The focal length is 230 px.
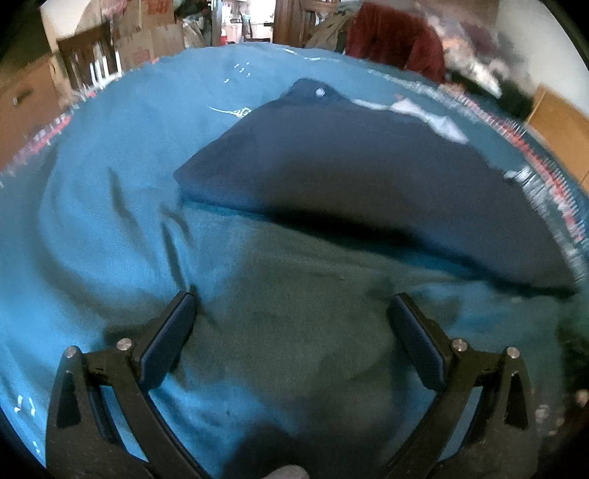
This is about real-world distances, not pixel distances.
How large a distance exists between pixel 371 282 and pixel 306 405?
0.07m

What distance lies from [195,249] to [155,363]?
6.6 centimetres

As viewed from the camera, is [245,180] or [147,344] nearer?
[147,344]

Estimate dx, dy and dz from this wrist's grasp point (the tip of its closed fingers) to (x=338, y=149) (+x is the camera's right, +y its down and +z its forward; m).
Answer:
(0.034, -0.095, 0.018)

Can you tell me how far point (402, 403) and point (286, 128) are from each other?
0.629ft

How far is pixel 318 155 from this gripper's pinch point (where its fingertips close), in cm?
9.0

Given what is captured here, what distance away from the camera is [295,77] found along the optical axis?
1.145ft

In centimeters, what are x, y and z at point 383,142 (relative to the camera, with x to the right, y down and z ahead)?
(7.6, -7.6, 16.3)

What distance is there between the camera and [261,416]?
0.07 metres

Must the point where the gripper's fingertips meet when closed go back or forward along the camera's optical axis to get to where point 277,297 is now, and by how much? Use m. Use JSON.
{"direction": "back", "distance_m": 0.030}

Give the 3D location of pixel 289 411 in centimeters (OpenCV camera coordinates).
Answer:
(0.0, 7.4, 7.4)

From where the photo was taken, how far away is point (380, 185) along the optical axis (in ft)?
0.43

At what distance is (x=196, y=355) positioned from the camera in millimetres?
84

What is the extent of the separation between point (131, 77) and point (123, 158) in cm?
35.2

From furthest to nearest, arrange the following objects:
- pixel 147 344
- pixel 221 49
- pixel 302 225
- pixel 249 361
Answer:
pixel 221 49 > pixel 302 225 > pixel 249 361 > pixel 147 344

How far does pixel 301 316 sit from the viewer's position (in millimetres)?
97

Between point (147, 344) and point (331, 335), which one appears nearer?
point (147, 344)

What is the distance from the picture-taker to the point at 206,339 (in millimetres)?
89

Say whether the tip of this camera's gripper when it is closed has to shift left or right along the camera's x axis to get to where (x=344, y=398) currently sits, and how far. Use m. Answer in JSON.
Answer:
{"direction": "right", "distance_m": 0.024}

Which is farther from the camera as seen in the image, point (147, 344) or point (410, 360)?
point (410, 360)

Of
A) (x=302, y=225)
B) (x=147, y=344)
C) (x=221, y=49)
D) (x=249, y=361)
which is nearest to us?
(x=147, y=344)

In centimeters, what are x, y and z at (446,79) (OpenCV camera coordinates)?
(98.4, -98.3, 89.5)

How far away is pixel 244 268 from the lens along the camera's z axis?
10.7cm

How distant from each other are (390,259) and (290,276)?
0.06m

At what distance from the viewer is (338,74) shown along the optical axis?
41.9 centimetres

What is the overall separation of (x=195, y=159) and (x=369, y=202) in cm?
11.0

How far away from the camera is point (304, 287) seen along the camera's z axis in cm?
10.5
